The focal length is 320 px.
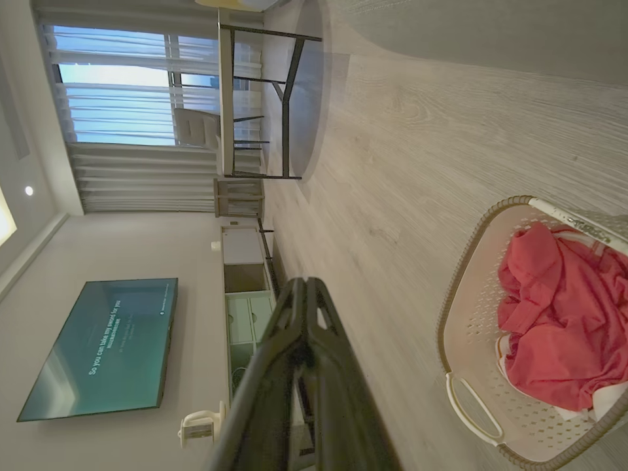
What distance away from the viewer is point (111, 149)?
12.549 ft

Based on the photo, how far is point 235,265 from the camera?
8.360 ft

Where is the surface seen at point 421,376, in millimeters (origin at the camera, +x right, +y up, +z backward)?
(277, -365, -846)

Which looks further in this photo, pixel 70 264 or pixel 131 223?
pixel 131 223

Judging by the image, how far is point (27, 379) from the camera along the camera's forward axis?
204.0 centimetres

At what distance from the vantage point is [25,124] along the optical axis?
10.947ft

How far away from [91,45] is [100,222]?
199.2cm

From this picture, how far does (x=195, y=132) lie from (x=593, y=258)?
3.796m

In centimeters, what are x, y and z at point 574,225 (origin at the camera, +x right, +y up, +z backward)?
(24.0, 0.9, -30.2)

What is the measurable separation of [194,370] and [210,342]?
0.259 m

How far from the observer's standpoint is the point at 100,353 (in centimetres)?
220.6

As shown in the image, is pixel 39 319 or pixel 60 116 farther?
pixel 60 116

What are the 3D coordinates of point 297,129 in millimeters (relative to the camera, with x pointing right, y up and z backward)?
(-108, 675, -2064)

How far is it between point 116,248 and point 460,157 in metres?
3.706

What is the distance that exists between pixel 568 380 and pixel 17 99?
4726 mm

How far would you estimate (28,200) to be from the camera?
3.313 m

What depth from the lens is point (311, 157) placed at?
176.1cm

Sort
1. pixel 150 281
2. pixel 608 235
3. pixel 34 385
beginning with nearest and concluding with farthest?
pixel 608 235, pixel 34 385, pixel 150 281

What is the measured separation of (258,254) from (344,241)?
58.14 inches

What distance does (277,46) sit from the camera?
2606 mm

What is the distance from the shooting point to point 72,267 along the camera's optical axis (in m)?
3.106

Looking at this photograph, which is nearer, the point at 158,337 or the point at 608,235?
the point at 608,235

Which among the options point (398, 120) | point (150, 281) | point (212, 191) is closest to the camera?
point (398, 120)
